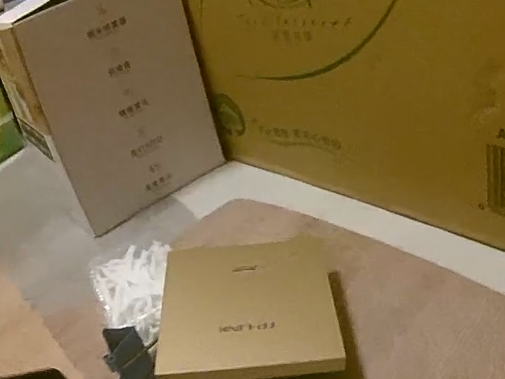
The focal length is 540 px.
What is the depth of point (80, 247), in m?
0.390
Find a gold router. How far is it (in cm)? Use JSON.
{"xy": [246, 310], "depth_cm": 25.7}
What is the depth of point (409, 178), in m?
0.321
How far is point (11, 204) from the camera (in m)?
0.481
